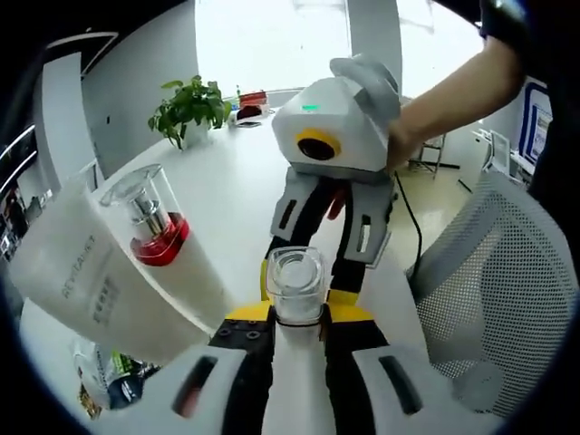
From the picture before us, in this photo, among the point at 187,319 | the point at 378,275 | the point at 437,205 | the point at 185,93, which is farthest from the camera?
the point at 437,205

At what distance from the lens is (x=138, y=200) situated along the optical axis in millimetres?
78

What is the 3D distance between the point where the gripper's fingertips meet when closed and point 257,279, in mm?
107

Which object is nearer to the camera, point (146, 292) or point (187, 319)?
point (146, 292)

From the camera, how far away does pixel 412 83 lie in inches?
64.78

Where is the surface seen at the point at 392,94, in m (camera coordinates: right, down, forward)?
(0.054, -0.067, 0.079)

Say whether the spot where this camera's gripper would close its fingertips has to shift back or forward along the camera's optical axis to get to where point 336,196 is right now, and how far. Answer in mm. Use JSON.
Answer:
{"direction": "forward", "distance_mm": 51}

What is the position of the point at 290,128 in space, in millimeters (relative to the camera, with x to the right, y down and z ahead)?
(-2, -50, 101)

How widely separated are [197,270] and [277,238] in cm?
7.1

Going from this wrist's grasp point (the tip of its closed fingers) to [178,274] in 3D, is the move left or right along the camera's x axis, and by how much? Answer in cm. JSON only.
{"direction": "left", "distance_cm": 6.9}

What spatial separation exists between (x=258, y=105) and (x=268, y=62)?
1021mm

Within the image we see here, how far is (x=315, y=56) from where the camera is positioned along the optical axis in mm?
1588

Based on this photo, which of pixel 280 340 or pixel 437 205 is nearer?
pixel 280 340

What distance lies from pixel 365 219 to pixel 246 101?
1503 millimetres

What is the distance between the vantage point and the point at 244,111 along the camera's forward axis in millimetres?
1181

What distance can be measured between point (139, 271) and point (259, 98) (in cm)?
155.6

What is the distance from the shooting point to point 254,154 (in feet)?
1.816

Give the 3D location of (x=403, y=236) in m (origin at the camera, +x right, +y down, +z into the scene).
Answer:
(0.844, 0.153, 1.308)

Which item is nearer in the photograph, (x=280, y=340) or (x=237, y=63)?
(x=280, y=340)

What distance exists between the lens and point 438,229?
1328mm

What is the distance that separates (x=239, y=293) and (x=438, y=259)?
0.776ft

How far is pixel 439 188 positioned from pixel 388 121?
2.446 metres

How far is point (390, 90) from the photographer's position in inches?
3.06

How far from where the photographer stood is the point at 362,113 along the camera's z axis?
84mm

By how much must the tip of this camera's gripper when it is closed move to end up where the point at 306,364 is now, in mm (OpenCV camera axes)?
(14, 87, 16)

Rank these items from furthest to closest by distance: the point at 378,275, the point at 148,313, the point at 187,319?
the point at 378,275
the point at 187,319
the point at 148,313

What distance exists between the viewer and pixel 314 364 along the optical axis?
0.456 feet
